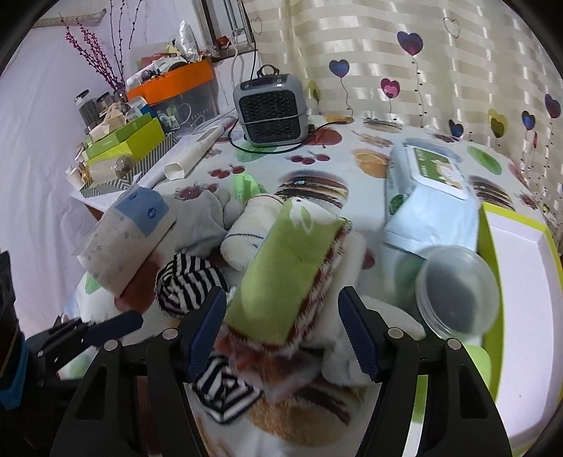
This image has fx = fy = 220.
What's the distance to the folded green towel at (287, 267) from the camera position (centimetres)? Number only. 13.9
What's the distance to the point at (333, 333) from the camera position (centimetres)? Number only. 12.5
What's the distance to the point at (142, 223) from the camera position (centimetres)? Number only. 22.9
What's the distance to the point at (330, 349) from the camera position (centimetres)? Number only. 12.5
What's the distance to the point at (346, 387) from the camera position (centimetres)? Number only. 12.7
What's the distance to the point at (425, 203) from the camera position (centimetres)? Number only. 15.2
